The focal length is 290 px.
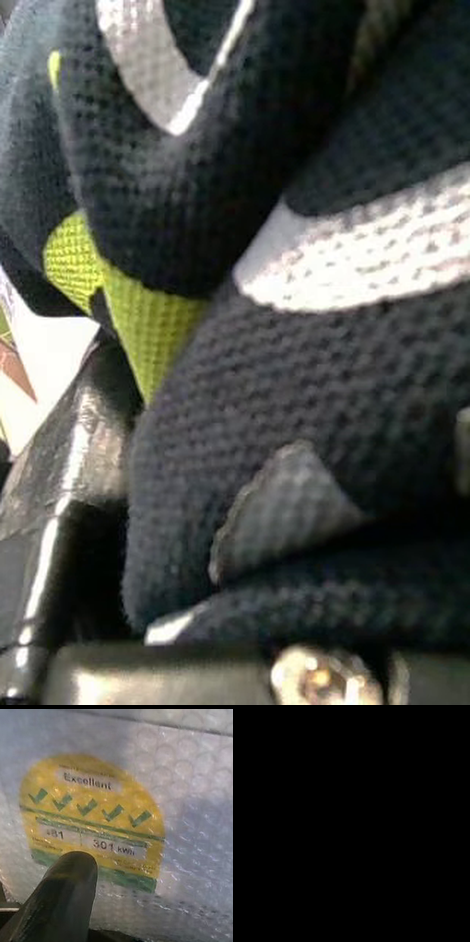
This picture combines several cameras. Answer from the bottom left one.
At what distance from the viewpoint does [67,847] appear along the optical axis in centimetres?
18.4

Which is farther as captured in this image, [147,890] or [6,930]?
[147,890]

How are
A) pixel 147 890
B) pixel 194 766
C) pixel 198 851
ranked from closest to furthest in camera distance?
1. pixel 194 766
2. pixel 198 851
3. pixel 147 890

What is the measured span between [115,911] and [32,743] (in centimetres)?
13.0

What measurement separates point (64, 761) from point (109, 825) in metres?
0.041

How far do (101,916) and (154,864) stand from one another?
79 mm

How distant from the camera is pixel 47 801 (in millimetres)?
165

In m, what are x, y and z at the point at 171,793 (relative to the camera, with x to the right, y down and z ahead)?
(0.027, -0.016, 0.139)

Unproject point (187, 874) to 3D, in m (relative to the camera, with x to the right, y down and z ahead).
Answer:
(0.043, 0.030, 0.167)

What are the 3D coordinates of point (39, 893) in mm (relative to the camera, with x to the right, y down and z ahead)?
(-19, 17, 72)

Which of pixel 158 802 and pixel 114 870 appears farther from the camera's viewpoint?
pixel 114 870

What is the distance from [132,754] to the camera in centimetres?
13.3

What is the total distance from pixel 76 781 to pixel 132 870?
0.216ft

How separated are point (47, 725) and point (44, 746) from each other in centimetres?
1.1

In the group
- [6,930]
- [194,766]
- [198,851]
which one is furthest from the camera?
[198,851]

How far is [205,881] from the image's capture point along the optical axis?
0.167m

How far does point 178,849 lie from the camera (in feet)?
0.517

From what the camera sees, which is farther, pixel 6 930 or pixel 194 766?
pixel 194 766

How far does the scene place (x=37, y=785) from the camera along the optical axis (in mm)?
161

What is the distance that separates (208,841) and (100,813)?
61mm

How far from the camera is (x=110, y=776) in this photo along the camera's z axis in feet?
0.470

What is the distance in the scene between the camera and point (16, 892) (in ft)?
0.791

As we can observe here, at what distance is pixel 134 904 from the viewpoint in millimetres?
200
